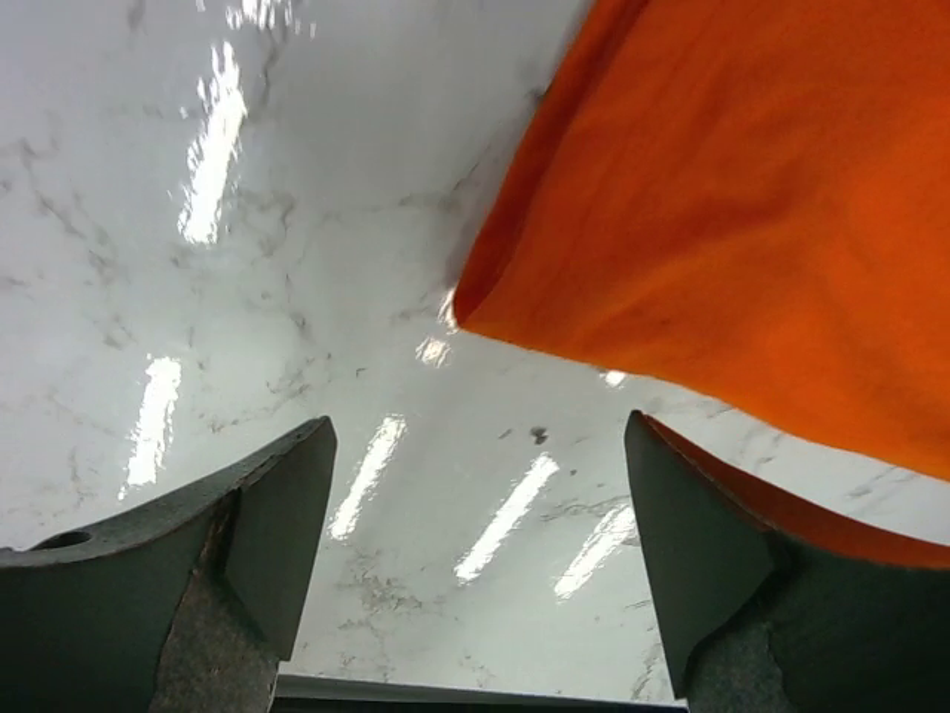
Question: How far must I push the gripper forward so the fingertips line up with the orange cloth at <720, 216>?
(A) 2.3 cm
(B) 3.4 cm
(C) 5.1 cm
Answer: (C)

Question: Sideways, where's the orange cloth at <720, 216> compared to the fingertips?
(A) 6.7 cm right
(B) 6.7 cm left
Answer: (A)

